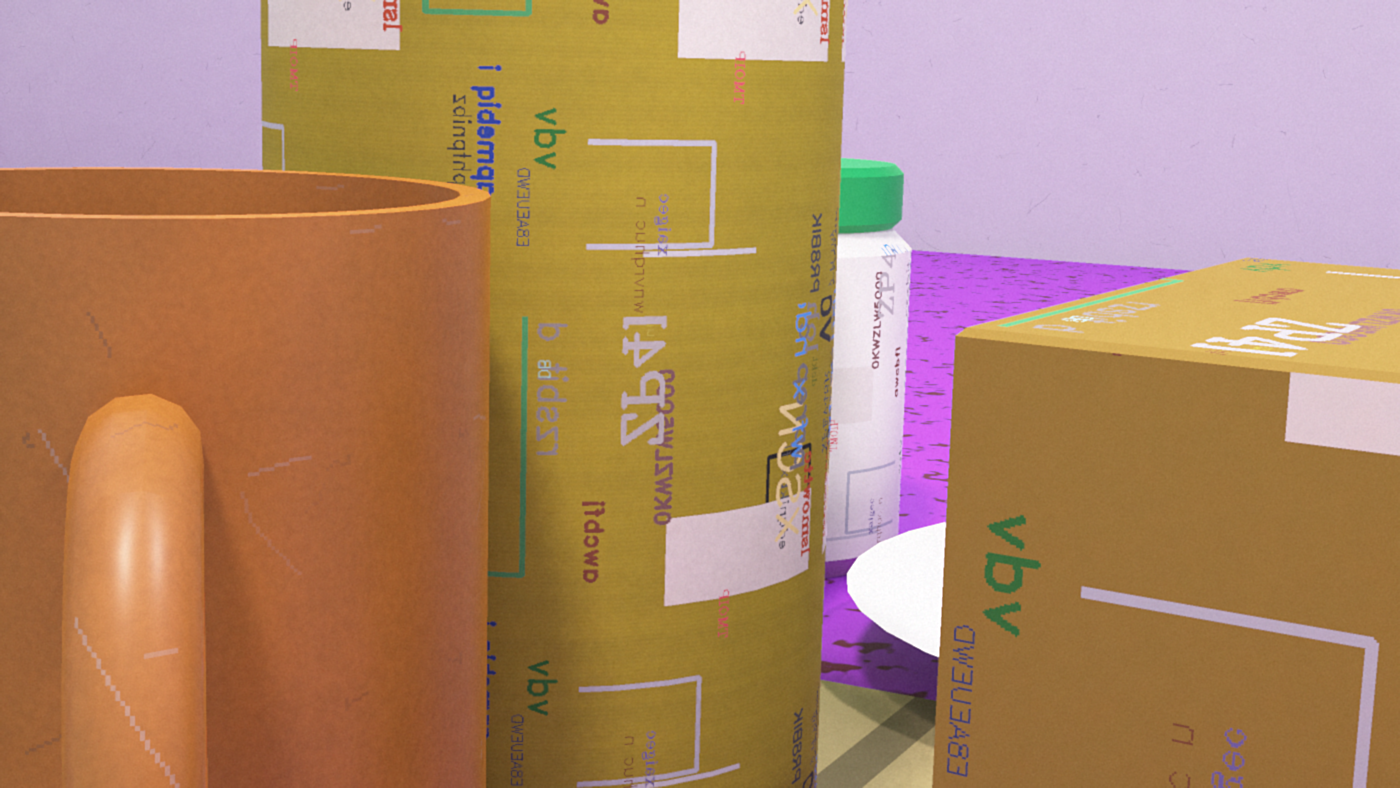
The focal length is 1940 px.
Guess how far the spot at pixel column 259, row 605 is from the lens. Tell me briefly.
Close to 0.170 m.
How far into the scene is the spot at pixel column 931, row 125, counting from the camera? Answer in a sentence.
That's 1.246 m.
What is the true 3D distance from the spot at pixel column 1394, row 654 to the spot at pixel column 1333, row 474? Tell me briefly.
About 0.016 m.
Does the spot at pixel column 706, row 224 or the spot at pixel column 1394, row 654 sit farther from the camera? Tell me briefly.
Probably the spot at pixel column 706, row 224.
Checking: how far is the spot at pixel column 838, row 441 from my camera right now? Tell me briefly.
Estimated at 0.450 m.
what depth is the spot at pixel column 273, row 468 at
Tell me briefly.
Estimated at 0.169 m.
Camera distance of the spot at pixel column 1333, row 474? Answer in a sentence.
The spot at pixel column 1333, row 474 sits about 0.163 m away.
